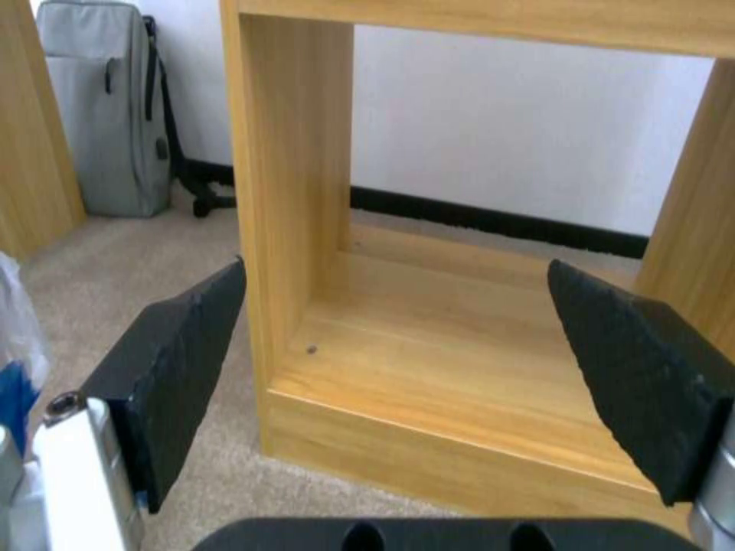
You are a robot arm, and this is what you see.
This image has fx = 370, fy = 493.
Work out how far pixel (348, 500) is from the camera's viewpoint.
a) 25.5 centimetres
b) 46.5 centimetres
b
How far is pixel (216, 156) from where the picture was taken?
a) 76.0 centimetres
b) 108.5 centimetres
b
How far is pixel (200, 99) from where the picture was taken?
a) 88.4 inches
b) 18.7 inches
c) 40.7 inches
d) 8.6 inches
c
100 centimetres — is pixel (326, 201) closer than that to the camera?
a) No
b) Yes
b
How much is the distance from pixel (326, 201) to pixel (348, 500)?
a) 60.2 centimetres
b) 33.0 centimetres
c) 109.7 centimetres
b
